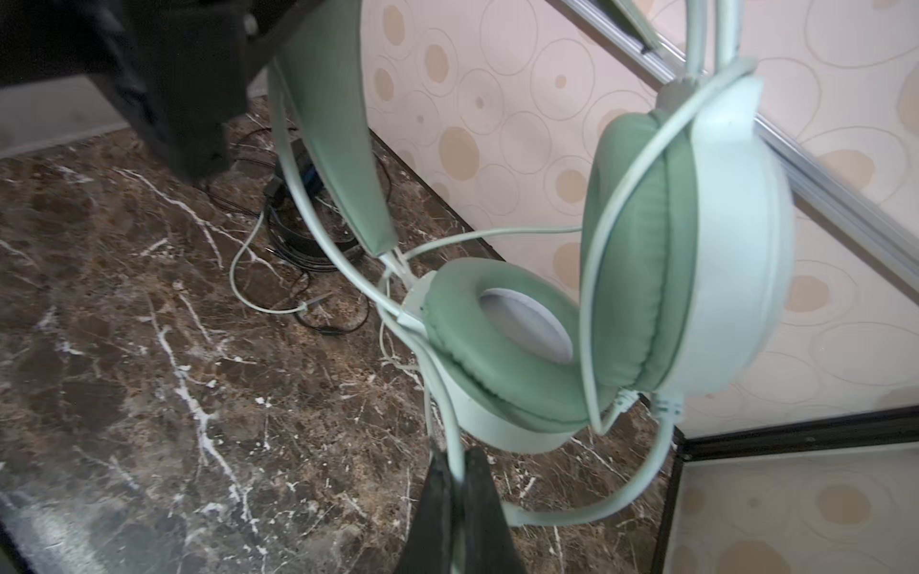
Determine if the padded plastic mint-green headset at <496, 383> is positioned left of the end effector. nope
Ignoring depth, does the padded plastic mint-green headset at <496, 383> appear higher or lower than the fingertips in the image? higher
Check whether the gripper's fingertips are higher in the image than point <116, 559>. yep
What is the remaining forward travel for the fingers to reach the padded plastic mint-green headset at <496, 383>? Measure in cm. 3.5
